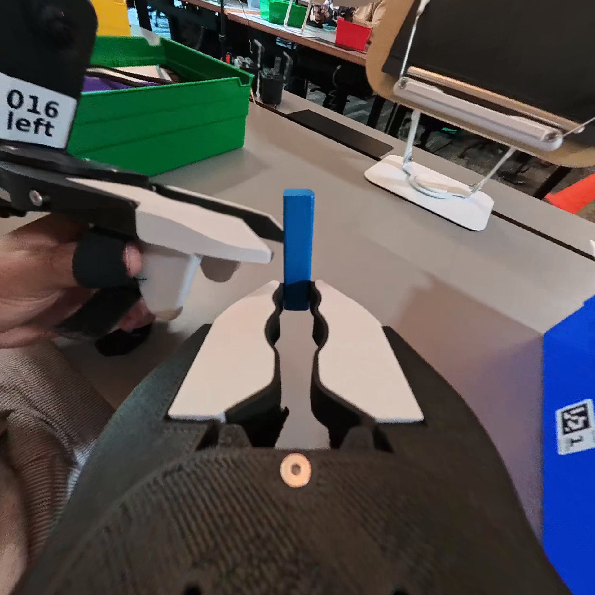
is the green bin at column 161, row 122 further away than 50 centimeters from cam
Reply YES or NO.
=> NO
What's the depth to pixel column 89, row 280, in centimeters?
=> 11.8 centimeters
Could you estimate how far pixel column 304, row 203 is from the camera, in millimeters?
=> 113 millimeters
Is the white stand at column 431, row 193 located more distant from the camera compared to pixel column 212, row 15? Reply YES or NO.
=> NO
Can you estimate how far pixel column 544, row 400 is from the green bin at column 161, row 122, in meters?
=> 0.512 meters
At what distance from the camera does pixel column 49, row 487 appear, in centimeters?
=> 19.2 centimeters
